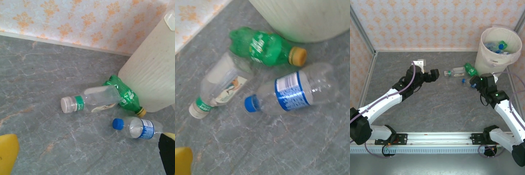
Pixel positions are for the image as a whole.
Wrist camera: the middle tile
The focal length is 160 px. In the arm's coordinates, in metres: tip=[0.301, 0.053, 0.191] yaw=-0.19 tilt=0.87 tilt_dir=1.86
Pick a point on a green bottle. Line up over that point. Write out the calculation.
Green bottle: at (262, 47)
Spot straight below the gripper: (327, 147)
Offset right in the picture ~ -0.082 m
Offset up in the picture ~ 0.166 m
Picture right, in the arm's axes = (cos(yaw), sin(yaw)) = (cos(-0.19), sin(-0.19)) = (0.982, -0.189)
Picture up, in the arm's axes = (-sin(yaw), cos(yaw)) = (0.189, 0.982)
Move = offset right * picture right + offset up * picture up = -0.082 * (0.982, -0.189) + 0.166 * (0.189, 0.982) = (-0.049, 0.179) m
Target = tip + move = (0.301, 0.053) + (-0.049, 0.179) = (0.252, 0.232) m
Distance to move = sqrt((-0.049)**2 + 0.179**2) = 0.186 m
Lined up before moving (within 0.02 m)? 0.186 >= 0.02, so no
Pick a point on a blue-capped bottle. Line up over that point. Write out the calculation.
Blue-capped bottle: at (297, 92)
Spot straight below the gripper: (327, 147)
Offset right in the picture ~ -0.025 m
Offset up in the picture ~ 0.075 m
Picture right, in the arm's axes = (cos(yaw), sin(yaw)) = (cos(-0.19), sin(-0.19)) = (0.982, -0.189)
Picture up, in the arm's axes = (-sin(yaw), cos(yaw)) = (0.189, 0.982)
Move = offset right * picture right + offset up * picture up = -0.025 * (0.982, -0.189) + 0.075 * (0.189, 0.982) = (-0.010, 0.078) m
Target = tip + move = (0.301, 0.053) + (-0.010, 0.078) = (0.291, 0.131) m
Distance to move = sqrt((-0.010)**2 + 0.078**2) = 0.079 m
Lined up before moving (within 0.02 m)? 0.079 >= 0.02, so no
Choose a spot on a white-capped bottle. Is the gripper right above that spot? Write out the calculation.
White-capped bottle: at (221, 87)
Spot straight below the gripper: (327, 147)
Offset right in the picture ~ -0.173 m
Offset up in the picture ~ 0.108 m
Picture right, in the arm's axes = (cos(yaw), sin(yaw)) = (cos(-0.19), sin(-0.19)) = (0.982, -0.189)
Picture up, in the arm's axes = (-sin(yaw), cos(yaw)) = (0.189, 0.982)
Move = offset right * picture right + offset up * picture up = -0.173 * (0.982, -0.189) + 0.108 * (0.189, 0.982) = (-0.149, 0.139) m
Target = tip + move = (0.301, 0.053) + (-0.149, 0.139) = (0.152, 0.192) m
Distance to move = sqrt((-0.149)**2 + 0.139**2) = 0.204 m
Lined up (within 0.02 m)? 0.204 >= 0.02, so no
